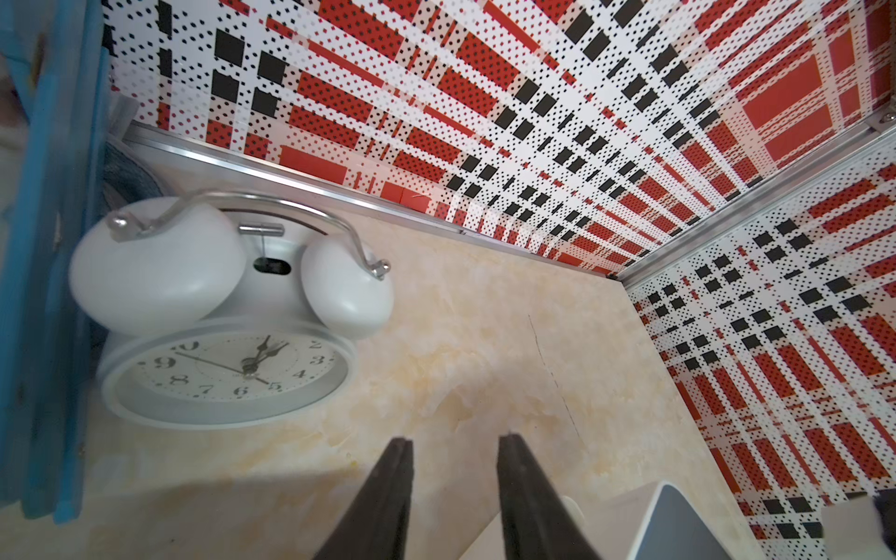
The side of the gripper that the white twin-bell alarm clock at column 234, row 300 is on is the left.
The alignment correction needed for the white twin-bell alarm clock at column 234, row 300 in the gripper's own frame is 8.5 centimeters to the left and 2.5 centimeters up.
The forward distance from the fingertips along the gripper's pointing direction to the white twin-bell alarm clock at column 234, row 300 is 4.3 centimeters.
